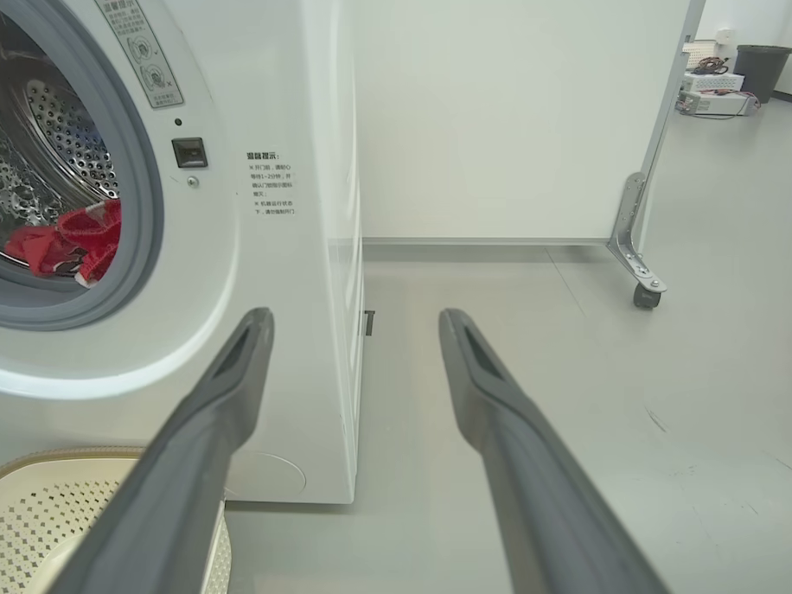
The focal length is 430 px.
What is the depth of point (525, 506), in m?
0.060
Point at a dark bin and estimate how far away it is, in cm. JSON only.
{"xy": [763, 70], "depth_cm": 206.3}
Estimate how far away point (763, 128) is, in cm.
169.3
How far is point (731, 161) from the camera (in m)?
1.405
